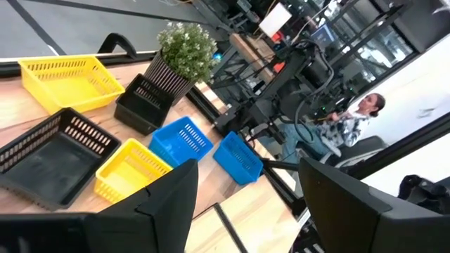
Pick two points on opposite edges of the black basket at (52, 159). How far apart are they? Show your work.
Real size ≈ 15.0 cm
Opposite edges: (21, 194), (84, 117)
Apparent size = √((84 − 21)² + (194 − 117)²) = 99 px
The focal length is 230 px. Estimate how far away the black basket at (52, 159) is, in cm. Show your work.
Distance from the camera = focal length × real size / apparent size = 230 × 15.0 / 99 = 34.8 cm
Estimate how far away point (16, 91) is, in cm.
40.6
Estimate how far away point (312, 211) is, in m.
0.093
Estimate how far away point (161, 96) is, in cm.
64.5
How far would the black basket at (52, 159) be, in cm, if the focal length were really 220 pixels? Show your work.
Distance from the camera = focal length × real size / apparent size = 220 × 15.0 / 99 = 33.3 cm
